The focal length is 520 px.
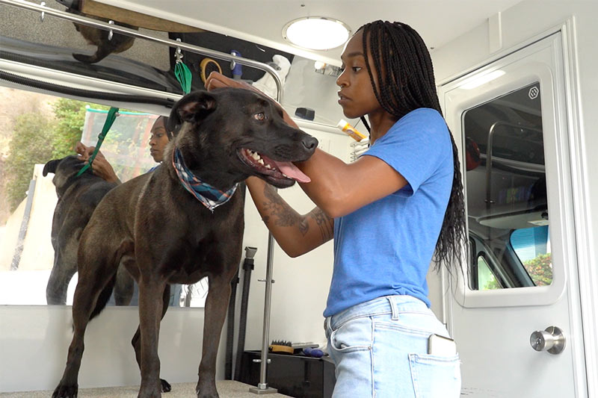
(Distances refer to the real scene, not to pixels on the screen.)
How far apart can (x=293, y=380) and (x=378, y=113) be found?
1.48 metres

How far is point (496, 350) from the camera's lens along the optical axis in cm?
224

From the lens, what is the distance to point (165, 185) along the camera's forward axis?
5.22 ft

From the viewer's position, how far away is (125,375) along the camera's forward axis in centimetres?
241

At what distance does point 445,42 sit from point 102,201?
1.90 m

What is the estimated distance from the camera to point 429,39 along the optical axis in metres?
2.76

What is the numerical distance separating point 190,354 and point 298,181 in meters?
1.82

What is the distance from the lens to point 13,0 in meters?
1.85

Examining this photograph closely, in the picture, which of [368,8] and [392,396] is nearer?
[392,396]

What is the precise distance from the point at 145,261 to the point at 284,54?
1.74m

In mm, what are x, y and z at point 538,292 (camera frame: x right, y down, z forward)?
(965, 376, 2115)

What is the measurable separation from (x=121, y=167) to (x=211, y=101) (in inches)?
53.9

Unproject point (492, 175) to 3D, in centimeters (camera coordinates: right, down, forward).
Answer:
(92, -11, 249)

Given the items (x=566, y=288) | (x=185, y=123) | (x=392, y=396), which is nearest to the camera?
(x=392, y=396)

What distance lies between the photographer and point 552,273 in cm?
210

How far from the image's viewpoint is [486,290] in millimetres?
2377

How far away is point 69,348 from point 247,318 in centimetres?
94

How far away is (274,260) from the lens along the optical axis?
2975 millimetres

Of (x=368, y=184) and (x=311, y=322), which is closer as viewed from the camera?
(x=368, y=184)

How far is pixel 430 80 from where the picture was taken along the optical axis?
47.0 inches

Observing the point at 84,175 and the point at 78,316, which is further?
the point at 84,175

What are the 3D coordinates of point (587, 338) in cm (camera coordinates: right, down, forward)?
(104, 50, 189)

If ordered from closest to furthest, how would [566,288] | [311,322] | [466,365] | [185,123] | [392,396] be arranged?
[392,396], [185,123], [566,288], [466,365], [311,322]
